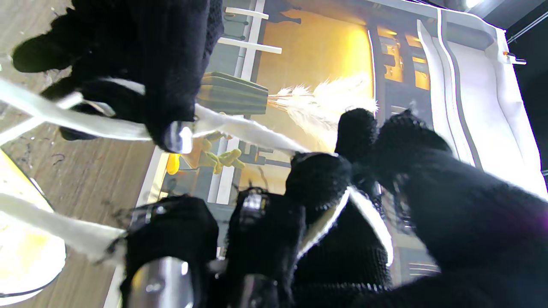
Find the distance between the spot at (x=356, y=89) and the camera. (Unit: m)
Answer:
It's about 0.665 m away.
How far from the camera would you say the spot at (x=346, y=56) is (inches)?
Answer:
I'd say 27.4 in.
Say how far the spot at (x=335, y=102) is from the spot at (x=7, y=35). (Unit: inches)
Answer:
approx 23.8 in
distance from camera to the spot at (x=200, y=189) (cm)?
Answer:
It's 50.1 cm away.
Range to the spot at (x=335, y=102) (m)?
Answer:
0.644 m from the camera.
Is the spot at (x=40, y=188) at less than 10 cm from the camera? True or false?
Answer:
False
